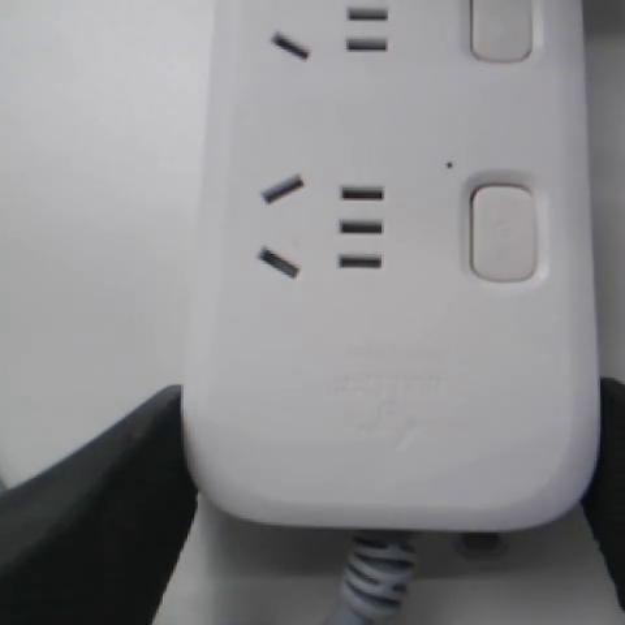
the switch at (505, 233) horizontal offset from tool tip = right: 0.019 m
the switch at (505, 233) offset from the jaw tips along pointing direction = 0.005 m
the power strip at (392, 371) from gripper fingertips = 0.023 m
